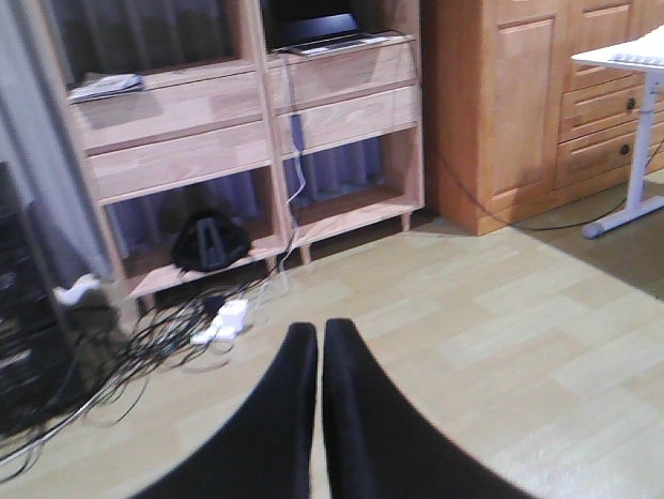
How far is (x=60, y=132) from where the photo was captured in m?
1.841

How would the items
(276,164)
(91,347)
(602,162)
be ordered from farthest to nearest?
(602,162) > (276,164) > (91,347)

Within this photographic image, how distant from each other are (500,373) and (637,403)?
29.2cm

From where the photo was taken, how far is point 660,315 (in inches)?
57.70

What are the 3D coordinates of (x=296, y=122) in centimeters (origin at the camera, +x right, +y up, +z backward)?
(-11.8, 42.3, -174.7)

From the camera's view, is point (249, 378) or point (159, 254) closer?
point (249, 378)

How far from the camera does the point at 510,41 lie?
66.11 inches

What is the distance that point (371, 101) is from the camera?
5.782 feet

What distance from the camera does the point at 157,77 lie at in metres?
1.581

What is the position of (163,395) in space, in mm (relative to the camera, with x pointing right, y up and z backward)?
(-477, -411, -1511)

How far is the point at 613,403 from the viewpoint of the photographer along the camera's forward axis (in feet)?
4.020

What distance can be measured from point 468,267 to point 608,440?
0.758 m

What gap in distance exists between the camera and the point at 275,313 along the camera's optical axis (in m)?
1.802

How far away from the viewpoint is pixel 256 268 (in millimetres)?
2047

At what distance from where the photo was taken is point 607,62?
1627mm

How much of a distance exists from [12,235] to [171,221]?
853mm

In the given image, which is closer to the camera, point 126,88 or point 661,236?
point 126,88

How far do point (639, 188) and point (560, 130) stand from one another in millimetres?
339

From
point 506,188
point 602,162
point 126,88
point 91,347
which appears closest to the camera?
point 126,88

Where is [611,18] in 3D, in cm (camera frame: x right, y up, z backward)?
(96.4, 79.9, -183.2)

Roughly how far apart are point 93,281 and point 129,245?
0.697 feet

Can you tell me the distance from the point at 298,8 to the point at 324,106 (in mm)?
378

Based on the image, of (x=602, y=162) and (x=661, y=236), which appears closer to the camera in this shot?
(x=661, y=236)
